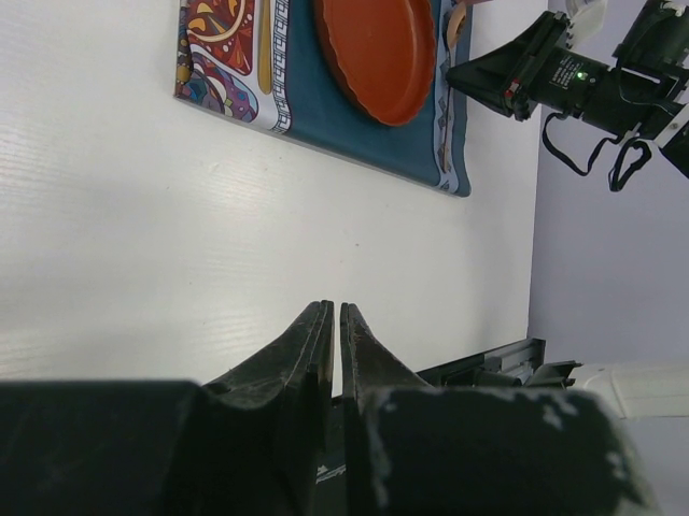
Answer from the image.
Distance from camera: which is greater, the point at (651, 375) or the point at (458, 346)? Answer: The point at (458, 346)
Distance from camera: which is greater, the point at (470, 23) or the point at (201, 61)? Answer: The point at (470, 23)
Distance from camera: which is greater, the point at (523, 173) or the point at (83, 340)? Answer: The point at (523, 173)
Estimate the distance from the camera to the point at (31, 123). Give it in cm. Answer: About 20.8 centimeters
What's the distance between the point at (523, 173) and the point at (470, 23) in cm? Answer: About 29.0 centimeters
